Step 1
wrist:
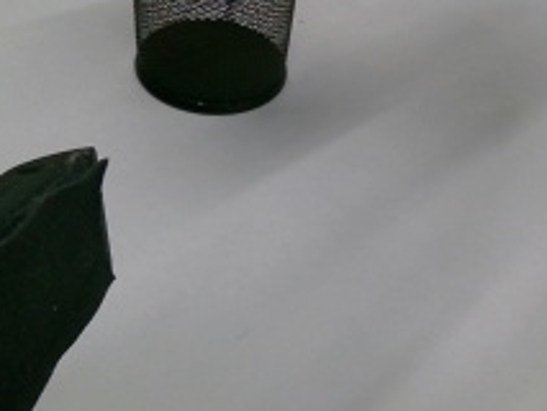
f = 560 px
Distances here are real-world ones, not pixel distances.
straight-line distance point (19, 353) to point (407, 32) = 353 millimeters.
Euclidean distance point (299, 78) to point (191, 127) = 76 millimeters.
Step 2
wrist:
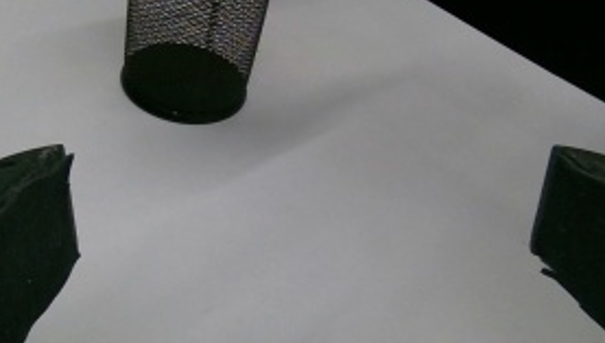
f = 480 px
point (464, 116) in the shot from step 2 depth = 395 millimeters.
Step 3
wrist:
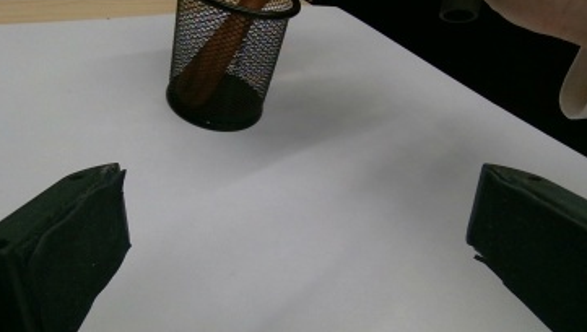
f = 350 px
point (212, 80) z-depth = 253 millimeters.
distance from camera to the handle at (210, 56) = 241 millimeters.
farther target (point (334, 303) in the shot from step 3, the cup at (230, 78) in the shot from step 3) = The cup at (230, 78) in the shot from step 3.
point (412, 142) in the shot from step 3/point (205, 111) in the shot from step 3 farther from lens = Point (412, 142) in the shot from step 3.
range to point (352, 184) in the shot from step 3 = 285 millimeters.
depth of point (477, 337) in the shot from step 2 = 238 millimeters.
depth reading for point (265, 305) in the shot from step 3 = 188 millimeters.
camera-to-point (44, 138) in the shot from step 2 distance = 246 millimeters.
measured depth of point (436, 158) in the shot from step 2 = 340 millimeters.
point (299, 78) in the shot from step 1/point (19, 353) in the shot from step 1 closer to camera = Point (19, 353) in the shot from step 1.
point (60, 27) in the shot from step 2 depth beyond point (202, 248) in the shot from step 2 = 96 millimeters.
